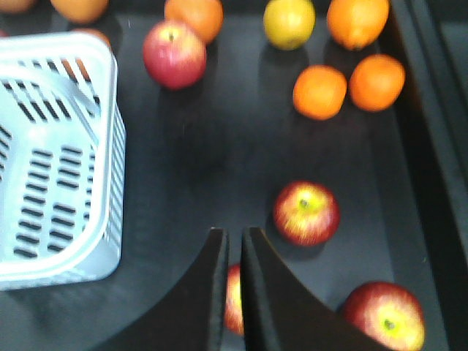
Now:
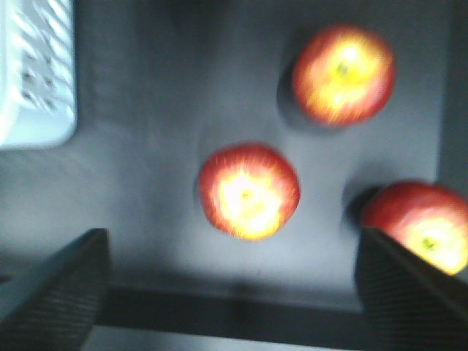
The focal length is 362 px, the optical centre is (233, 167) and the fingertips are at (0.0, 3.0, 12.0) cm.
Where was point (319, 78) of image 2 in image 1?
[289, 210]
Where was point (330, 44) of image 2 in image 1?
[293, 190]
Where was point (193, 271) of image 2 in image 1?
out of view
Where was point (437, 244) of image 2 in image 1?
[395, 323]
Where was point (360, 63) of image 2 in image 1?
[313, 200]
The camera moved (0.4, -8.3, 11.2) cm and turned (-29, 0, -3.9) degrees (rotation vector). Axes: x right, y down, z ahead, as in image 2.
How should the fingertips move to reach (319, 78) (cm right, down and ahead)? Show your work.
Same point in image 1: (289, 210)
Lens distortion: small
With the camera's turn undone = (289, 210) rotated by (29, 0, 3.9) degrees = (296, 23)
Disparity in y = 23 - 78 = -55 px
Pixels from centre = 23 - 167 = -144 px
Depth = (focal length · move down - pixels from centre · move ahead) / disparity = (362 · (-8.3) - (-144) · 11.2) / (-55) = (-3004.6 - (-1612.8)) / (-55) = -1391.8 / (-55) = 25.3 cm
Right of the camera = (x - centre x) · depth / focal length = (319 - 233) · 25.3 / 362 = 6.0 cm
Down from the camera = (y - centre y) · depth / focal length = (78 - 167) · 25.3 / 362 = -6.2 cm
From the fingertips = (right, down, depth) - fingertips = (6.0, -6.2, 25.3) - (0.0, 3.0, 12.0) = (6.0, -9.2, 13.3) cm
Would closing now pinch that exact spot? no
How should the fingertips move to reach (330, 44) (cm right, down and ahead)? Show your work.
Same point in image 1: (293, 190)
Lens distortion: small
With the camera's turn undone = (293, 190) rotated by (29, 0, 3.9) degrees = (304, 0)
Disparity in y = 0 - 44 = -44 px
Pixels from centre = 0 - 167 = -167 px
Depth = (focal length · move down - pixels from centre · move ahead) / disparity = (362 · (-8.3) - (-167) · 11.2) / (-44) = (-3004.6 - (-1870.4)) / (-44) = -1134.2 / (-44) = 25.8 cm
Right of the camera = (x - centre x) · depth / focal length = (330 - 233) · 25.8 / 362 = 6.9 cm
Down from the camera = (y - centre y) · depth / focal length = (44 - 167) · 25.8 / 362 = -8.8 cm
From the fingertips = (right, down, depth) - fingertips = (6.9, -8.8, 25.8) - (0.0, 3.0, 12.0) = (6.9, -11.8, 13.8) cm
Would closing now pinch that exact spot? no
